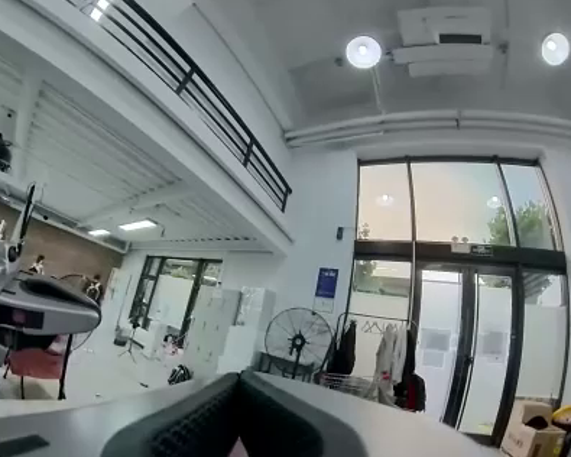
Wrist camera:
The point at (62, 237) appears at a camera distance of 392.8 centimetres.
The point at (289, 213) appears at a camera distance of 415.1 centimetres.
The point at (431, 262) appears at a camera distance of 305.1 centimetres.
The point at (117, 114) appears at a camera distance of 133.5 centimetres.
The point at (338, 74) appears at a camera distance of 401.0 centimetres.
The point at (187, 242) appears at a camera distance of 500.1 centimetres.
